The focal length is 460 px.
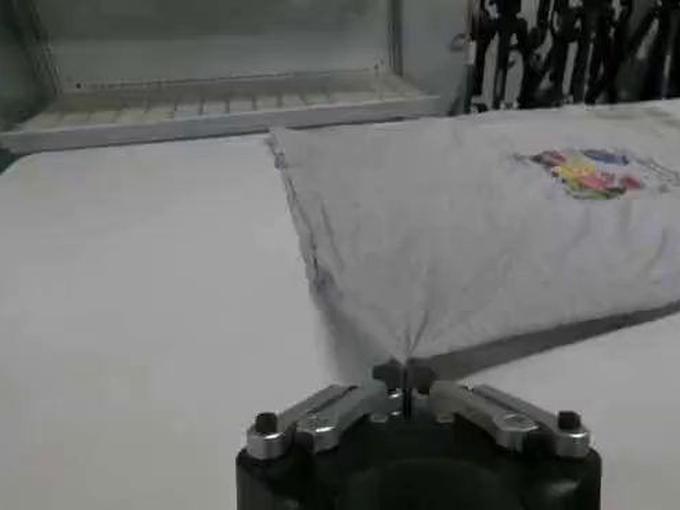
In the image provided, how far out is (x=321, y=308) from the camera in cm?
31.0

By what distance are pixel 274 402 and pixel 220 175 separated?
0.341 m

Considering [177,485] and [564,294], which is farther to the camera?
[564,294]

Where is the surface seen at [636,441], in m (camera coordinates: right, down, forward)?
(0.143, 0.090, 0.207)

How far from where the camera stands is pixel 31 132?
0.947 m

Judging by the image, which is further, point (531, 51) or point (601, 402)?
point (531, 51)

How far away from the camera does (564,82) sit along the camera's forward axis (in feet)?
4.192

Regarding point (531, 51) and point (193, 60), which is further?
point (193, 60)

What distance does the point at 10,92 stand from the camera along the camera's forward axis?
1039 millimetres

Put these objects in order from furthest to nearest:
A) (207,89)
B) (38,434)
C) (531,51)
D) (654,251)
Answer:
(207,89)
(531,51)
(654,251)
(38,434)

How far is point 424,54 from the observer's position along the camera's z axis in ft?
4.562

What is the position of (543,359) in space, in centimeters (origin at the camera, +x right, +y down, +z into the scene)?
(11.9, 6.1, 25.7)

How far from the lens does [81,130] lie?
37.64 inches

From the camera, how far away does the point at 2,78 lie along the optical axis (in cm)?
103.0

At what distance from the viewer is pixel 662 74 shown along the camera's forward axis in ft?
4.090

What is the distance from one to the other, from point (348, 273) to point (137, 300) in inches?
5.82

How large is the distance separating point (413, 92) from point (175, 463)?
1.072 m

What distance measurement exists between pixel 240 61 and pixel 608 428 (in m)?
1.291

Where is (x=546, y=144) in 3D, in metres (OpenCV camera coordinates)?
(0.262, -0.140, 0.562)

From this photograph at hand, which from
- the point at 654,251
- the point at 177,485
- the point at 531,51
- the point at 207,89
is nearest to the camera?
the point at 177,485

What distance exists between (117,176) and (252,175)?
0.155 m

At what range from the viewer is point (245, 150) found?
0.596 metres

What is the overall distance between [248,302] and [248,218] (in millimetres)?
131
